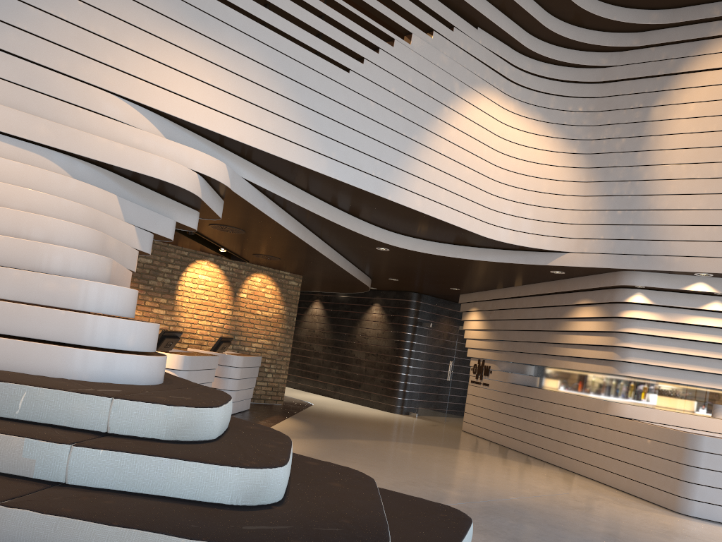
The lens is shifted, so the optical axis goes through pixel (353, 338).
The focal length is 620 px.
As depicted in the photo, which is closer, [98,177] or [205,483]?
[205,483]

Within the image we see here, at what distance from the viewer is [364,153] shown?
6.30 meters

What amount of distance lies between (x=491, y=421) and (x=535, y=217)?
4.44 metres

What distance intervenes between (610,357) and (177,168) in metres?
5.97

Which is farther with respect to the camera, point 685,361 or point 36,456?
point 685,361

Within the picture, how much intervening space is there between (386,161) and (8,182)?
3.65m

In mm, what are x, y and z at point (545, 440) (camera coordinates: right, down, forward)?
(2937, 1558, 9531)

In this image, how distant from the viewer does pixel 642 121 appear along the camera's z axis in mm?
7497

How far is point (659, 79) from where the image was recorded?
7.43 metres

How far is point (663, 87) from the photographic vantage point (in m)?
7.39

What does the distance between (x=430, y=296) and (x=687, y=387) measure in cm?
643

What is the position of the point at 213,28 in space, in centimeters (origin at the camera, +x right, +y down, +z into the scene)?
(-114, -252, 507)

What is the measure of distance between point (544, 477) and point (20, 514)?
274 inches

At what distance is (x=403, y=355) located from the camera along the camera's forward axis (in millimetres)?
13654

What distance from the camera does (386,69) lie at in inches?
250

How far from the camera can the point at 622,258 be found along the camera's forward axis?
7.47m

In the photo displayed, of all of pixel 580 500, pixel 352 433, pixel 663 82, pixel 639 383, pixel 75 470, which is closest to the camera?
pixel 75 470

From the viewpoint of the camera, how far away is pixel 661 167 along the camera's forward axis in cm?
732

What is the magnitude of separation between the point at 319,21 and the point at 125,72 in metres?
2.01

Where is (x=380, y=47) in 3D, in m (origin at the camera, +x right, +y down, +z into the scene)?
(0.27, -2.94, 6.28)

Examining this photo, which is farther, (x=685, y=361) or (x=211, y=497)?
(x=685, y=361)

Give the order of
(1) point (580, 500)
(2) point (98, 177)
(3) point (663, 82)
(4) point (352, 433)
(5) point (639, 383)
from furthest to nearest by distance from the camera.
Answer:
(4) point (352, 433) > (5) point (639, 383) > (3) point (663, 82) > (1) point (580, 500) > (2) point (98, 177)

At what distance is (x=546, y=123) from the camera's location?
7.93 metres
